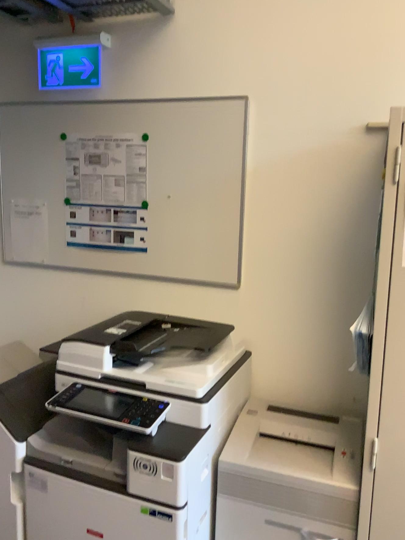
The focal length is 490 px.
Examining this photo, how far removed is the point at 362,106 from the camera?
1712 millimetres

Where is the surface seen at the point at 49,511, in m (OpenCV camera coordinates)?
(-0.51, 0.79, 1.62)

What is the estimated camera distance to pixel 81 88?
6.76ft

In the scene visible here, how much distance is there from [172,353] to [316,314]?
1.92ft

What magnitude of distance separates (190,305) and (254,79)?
0.95 metres

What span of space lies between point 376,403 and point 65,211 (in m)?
1.52

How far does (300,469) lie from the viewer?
1.52 meters

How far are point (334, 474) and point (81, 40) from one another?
1947 mm

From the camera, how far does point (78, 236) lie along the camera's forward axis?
2.20 metres

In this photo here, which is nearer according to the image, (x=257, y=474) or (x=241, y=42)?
(x=257, y=474)

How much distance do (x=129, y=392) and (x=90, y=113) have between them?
3.93 ft

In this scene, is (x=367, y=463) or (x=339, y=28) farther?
(x=339, y=28)

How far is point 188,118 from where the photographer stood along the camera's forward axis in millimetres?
1925

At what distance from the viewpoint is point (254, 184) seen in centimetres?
189

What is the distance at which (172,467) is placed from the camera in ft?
4.64

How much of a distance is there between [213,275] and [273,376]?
0.48 m

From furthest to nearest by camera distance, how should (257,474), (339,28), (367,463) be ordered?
(339,28) > (257,474) > (367,463)

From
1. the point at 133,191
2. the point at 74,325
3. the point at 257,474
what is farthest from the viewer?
the point at 74,325

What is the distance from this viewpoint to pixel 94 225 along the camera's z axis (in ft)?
7.08

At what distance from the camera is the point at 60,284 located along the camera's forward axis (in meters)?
2.29

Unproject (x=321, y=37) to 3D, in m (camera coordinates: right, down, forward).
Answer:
(0.42, -0.83, 1.72)

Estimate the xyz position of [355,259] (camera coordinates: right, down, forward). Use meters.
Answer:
(0.57, -0.04, 1.81)

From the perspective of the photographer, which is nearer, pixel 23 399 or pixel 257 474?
pixel 257 474
